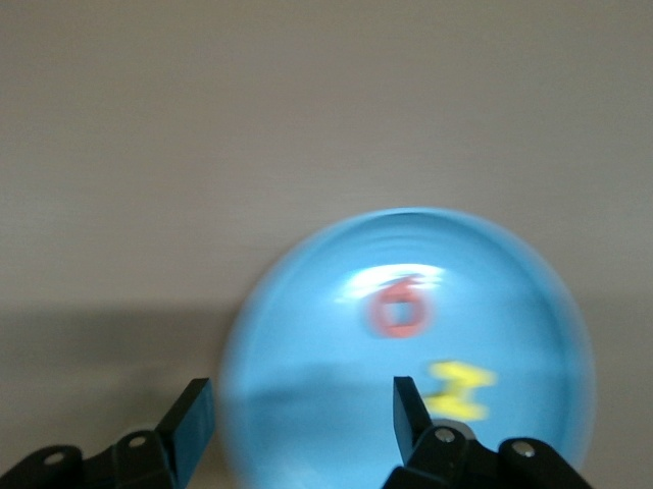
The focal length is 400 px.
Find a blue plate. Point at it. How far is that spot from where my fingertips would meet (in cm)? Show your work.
Where the fingertips would meet: at (302, 389), depth ≈ 16.4 cm
Blue plate: at (432, 295), depth ≈ 23.0 cm
Forward = object depth - fingertip depth = 23.0 - 16.4 = 6.6 cm
Right of the fingertips ≈ 7.1 cm
Down from the fingertips ≈ -3.1 cm
Total distance = sqrt(forward^2 + right^2 + down^2) = sqrt(6.6^2 + 7.1^2 + (-3.1)^2) = 10.2 cm
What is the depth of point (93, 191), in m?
0.212
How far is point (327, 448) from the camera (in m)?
0.213
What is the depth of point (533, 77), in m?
0.259
